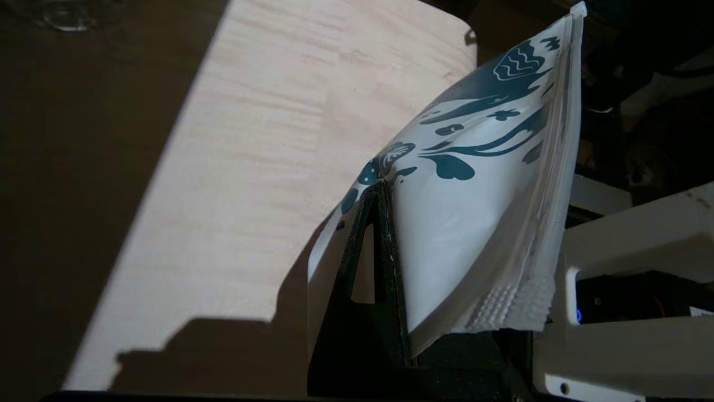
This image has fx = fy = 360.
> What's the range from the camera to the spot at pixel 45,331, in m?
0.158
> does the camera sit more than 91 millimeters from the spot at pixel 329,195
Yes
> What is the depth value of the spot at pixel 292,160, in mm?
225
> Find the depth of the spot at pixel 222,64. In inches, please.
9.1
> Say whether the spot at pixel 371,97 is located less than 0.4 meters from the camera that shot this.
Yes
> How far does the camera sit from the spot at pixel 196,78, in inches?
8.8
